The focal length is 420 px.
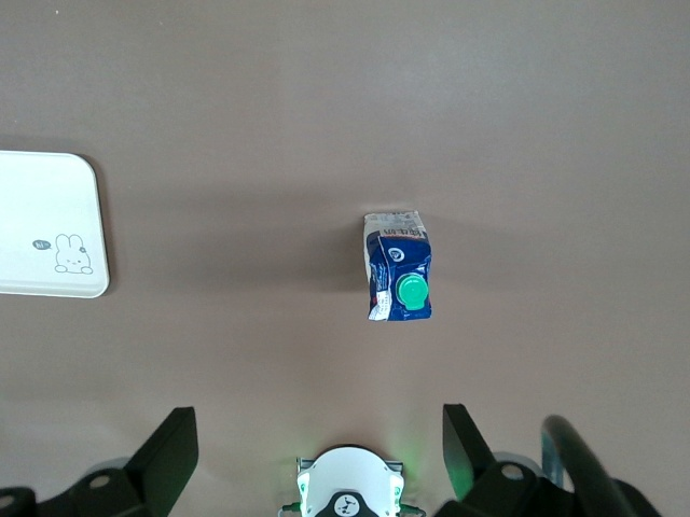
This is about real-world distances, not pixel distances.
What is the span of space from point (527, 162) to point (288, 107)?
1.090ft

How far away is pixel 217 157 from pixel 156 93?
4.48 inches

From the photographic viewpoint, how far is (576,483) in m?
0.098

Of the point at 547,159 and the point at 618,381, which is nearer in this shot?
the point at 547,159

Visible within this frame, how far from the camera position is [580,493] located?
0.095m

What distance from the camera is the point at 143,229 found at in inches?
24.35

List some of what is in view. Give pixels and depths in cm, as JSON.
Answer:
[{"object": "milk", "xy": [398, 280], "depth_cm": 41.7}]

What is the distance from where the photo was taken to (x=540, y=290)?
62.1cm

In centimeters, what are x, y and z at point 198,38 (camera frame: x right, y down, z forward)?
(-19.2, -28.8, 53.5)

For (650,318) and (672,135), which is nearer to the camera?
(672,135)

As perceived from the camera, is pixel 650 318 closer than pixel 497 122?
No

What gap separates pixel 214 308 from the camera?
0.654 meters

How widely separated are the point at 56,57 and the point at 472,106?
55.6 centimetres

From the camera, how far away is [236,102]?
558 mm

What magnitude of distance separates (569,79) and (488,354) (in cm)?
40.8

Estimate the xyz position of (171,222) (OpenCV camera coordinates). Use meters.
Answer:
(-0.259, -0.056, 0.613)

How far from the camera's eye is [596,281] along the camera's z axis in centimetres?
61.3

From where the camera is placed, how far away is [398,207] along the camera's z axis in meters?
0.592
